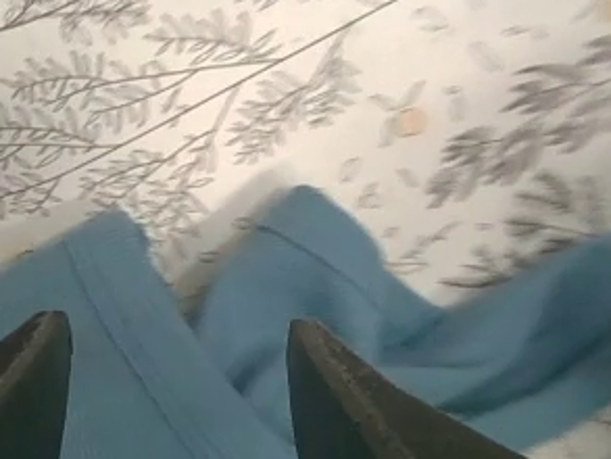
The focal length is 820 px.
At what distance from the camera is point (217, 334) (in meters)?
0.250

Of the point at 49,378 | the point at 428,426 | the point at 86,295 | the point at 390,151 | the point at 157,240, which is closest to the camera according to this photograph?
the point at 428,426

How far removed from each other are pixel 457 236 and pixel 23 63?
0.518 feet

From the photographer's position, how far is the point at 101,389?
222 mm

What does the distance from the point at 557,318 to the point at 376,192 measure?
0.250 ft

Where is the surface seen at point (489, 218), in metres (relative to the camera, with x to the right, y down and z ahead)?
(0.063, -0.004, 0.299)

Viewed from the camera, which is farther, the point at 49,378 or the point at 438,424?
the point at 49,378

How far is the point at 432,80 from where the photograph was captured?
280 millimetres

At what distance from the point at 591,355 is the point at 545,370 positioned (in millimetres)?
16

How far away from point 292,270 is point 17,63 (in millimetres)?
103

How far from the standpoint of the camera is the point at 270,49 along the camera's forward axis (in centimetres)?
25.6

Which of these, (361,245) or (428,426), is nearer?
(428,426)

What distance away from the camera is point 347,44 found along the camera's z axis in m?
0.266

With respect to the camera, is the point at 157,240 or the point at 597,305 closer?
the point at 157,240

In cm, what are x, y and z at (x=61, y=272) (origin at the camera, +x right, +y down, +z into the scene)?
(-7.1, 1.2, 23.2)

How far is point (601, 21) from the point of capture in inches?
11.82

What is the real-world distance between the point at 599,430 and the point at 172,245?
0.192m

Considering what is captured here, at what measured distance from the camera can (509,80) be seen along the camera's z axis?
11.46 inches

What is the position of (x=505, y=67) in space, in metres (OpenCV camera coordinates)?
(0.066, -0.055, 0.289)

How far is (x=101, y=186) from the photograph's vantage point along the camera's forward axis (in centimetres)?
24.4

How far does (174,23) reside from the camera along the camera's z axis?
0.798ft

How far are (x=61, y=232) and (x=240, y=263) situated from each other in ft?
0.182

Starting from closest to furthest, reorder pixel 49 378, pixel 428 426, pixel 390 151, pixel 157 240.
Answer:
1. pixel 428 426
2. pixel 49 378
3. pixel 157 240
4. pixel 390 151
